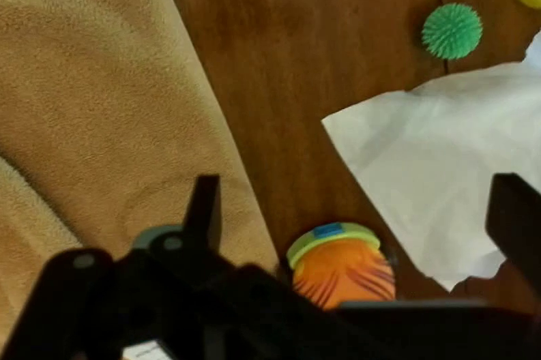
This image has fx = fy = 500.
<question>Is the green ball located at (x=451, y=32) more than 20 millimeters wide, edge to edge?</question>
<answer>Yes.</answer>
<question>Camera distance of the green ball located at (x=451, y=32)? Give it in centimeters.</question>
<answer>~34.3 centimeters.</answer>
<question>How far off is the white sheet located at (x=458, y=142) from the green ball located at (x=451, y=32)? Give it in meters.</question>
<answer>~0.086 meters.</answer>
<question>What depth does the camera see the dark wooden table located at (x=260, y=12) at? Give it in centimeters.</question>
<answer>~35.2 centimeters.</answer>
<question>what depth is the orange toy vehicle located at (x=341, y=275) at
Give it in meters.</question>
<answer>~0.363 meters.</answer>
